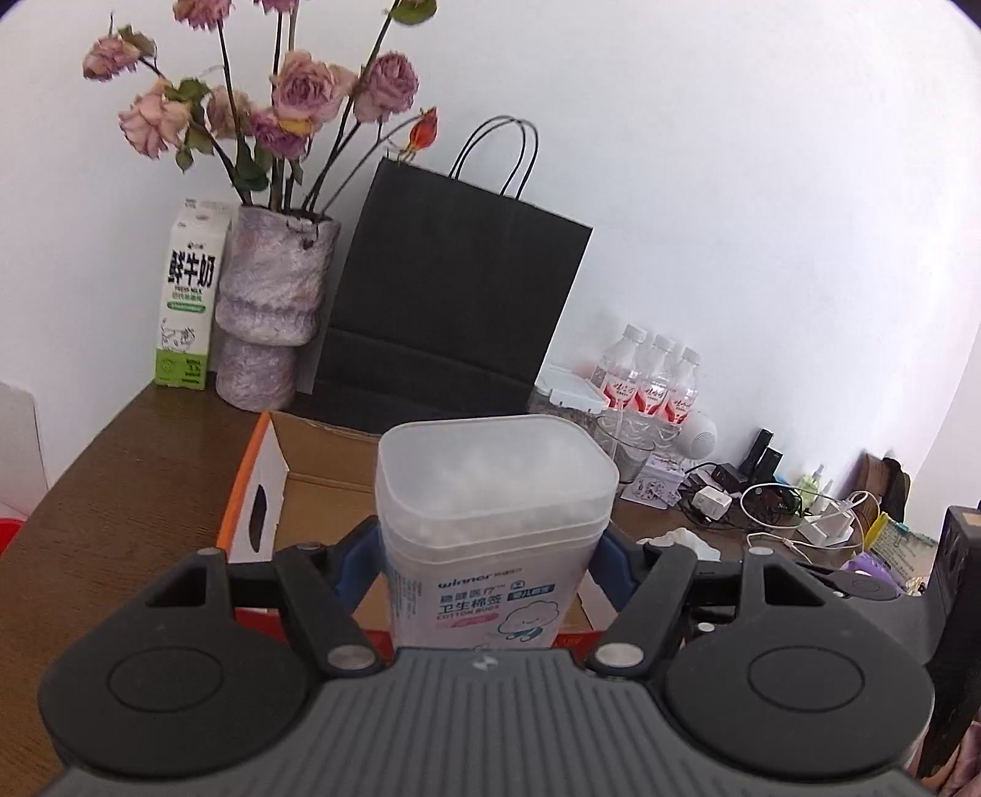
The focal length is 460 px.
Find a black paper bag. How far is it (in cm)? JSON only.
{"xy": [458, 278], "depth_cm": 49.7}
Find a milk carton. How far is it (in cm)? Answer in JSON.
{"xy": [192, 266], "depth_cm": 43.7}
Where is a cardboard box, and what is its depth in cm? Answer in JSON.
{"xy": [305, 482], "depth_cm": 42.6}
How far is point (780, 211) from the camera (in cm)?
63.1
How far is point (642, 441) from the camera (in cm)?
70.1
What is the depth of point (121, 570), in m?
0.248
